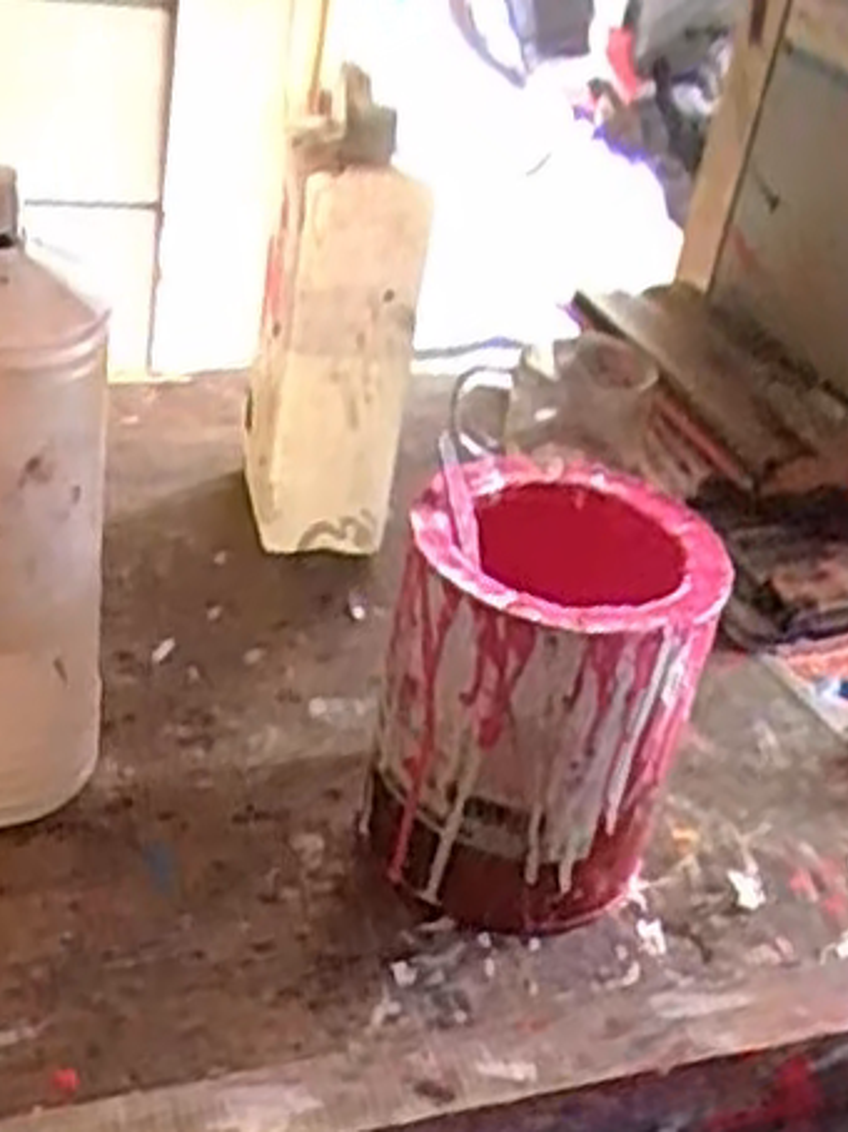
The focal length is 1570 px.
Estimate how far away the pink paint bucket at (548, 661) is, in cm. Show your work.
Endpoints: (605, 468), (456, 921)
True size ~ 17.7 cm
Apparent size = sqrt((605 - 456)**2 + (921 - 468)**2) = 477 px
Depth = focal length * true size / apparent size = 1570 * 17.7 / 477 = 58.3 cm
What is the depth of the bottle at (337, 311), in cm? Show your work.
Endpoints: (359, 67), (288, 555)
True size ~ 23.6 cm
Apparent size = sqrt((359 - 288)**2 + (555 - 67)**2) = 493 px
Depth = focal length * true size / apparent size = 1570 * 23.6 / 493 = 75.2 cm
